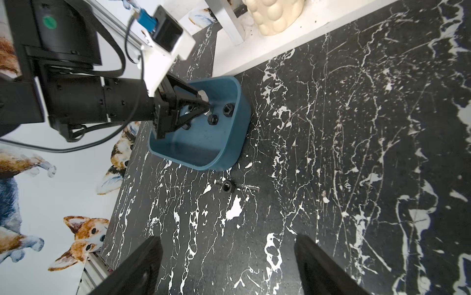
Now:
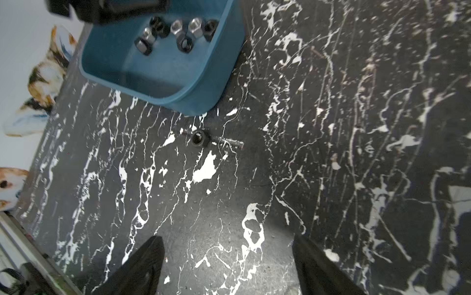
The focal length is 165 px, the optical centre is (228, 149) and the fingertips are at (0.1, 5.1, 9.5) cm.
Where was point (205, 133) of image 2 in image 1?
[231, 182]
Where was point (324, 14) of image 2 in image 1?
[303, 91]
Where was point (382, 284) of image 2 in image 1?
[373, 292]
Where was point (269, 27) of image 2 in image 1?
[267, 103]
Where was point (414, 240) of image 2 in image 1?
[391, 254]
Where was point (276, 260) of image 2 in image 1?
[292, 277]
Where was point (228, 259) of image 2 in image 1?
[257, 279]
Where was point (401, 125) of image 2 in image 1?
[367, 166]
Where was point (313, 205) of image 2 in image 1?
[314, 231]
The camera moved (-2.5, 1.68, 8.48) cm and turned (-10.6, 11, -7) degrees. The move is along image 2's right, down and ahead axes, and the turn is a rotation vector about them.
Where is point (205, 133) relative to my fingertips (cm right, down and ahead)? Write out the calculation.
Same point in image 1: (231, 182)
Lens distortion: small, but non-square pixels can throw off triangulation
Depth ≈ 20.6 cm
Right of the camera ≈ -2.9 cm
Down from the camera ≈ -1.8 cm
Offset = (right, down, depth) - fingertips = (-2.9, -1.8, 20.6) - (0.1, 5.1, 9.5) = (-3.0, -6.9, 11.1) cm
Is that point where the fingertips would close? no
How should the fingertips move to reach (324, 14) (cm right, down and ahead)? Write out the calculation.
Same point in image 1: (303, 91)
Lens distortion: small
With the camera's turn undone = (303, 91) rotated by (10.6, -11, 7) degrees = (280, 68)
Shift in y = 68 - 14 = 54 px
Pixels from centre = 68 - 149 = -81 px
Depth = (focal length × move down - pixels from centre × move ahead) / shift = (165 × 1.68 - (-81) × 8.48) / 54 = (277.2 - (-686.88)) / 54 = 964.08 / 54 = 17.9 cm
Right of the camera ≈ 10.5 cm
Down from the camera ≈ -13.7 cm
Offset = (right, down, depth) - fingertips = (10.5, -13.7, 17.9) - (0.1, 5.1, 9.5) = (10.4, -18.8, 8.4) cm
Is that point where the fingertips would close? no
